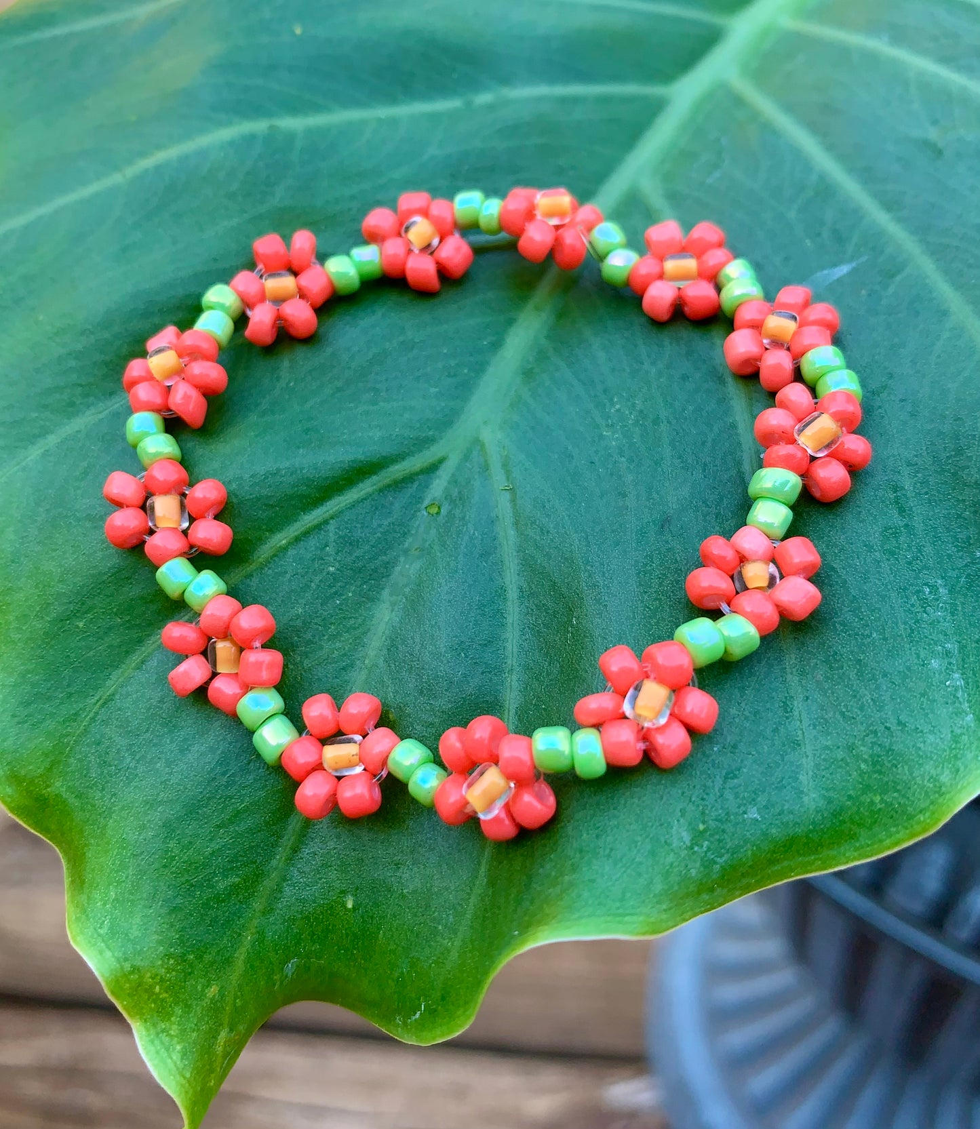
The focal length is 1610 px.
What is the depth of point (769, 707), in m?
0.130
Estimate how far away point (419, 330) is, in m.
0.147
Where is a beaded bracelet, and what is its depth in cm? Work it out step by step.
Position in the image: (633, 684)
Opposite edges: (165, 588), (859, 407)
Apparent size = sqrt((859 - 165)^2 + (588 - 407)^2) = 717 px
Physical size ≈ 6.1 cm
Distance from the camera = focal length * physical size / apparent size = 1610 * 6.1 / 717 = 13.7 cm
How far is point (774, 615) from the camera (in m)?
0.132
